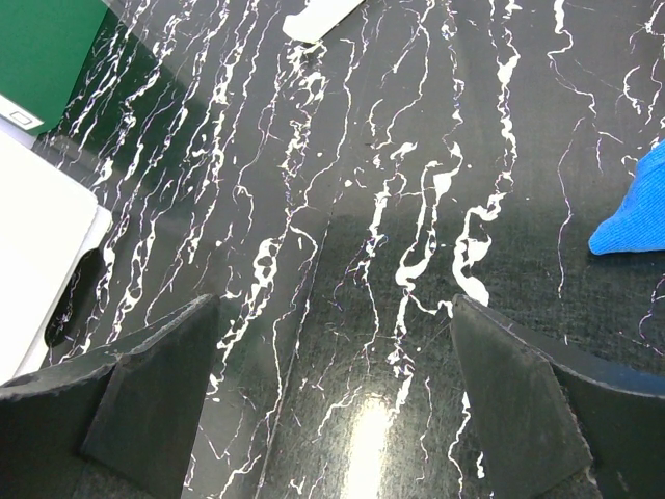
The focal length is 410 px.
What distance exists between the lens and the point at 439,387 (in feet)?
0.827

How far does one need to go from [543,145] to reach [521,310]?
0.398ft

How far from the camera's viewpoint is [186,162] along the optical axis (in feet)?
1.496

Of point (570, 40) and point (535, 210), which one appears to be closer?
point (535, 210)

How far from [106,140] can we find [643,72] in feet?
1.965

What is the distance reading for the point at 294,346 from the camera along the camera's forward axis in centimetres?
30.6

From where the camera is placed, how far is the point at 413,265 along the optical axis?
0.956 ft

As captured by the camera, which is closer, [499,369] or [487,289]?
[499,369]

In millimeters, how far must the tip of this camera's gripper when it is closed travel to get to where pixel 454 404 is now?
140

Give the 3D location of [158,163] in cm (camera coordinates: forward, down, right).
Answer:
(48.0, -10.7, -21.1)

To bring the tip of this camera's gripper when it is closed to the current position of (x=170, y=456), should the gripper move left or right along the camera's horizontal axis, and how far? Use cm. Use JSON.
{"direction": "left", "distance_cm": 4.2}

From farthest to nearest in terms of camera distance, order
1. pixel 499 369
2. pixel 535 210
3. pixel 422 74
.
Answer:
pixel 422 74 → pixel 535 210 → pixel 499 369

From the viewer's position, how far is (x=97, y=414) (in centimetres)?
7.5

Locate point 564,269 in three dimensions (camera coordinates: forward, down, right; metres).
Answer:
(0.247, 0.010, 0.139)

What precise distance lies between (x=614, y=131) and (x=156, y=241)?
41.1cm

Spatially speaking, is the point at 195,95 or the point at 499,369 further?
the point at 195,95

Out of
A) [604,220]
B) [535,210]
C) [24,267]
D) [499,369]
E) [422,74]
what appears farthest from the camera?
[24,267]

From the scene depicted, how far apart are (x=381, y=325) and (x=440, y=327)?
0.040 m

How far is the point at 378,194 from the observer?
0.328m

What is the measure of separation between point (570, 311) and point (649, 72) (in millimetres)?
177

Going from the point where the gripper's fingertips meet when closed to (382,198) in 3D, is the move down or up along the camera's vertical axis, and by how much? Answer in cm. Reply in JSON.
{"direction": "up", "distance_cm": 6.4}

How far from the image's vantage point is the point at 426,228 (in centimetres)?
29.8

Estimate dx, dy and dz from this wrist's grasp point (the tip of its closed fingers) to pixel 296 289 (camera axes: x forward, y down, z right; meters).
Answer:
(0.176, 0.009, -0.030)

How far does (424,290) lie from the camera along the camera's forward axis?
28.0cm

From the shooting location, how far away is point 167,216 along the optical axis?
17.03 inches

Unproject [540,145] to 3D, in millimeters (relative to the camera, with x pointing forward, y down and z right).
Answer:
(285, -77, 144)

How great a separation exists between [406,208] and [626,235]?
0.464 feet
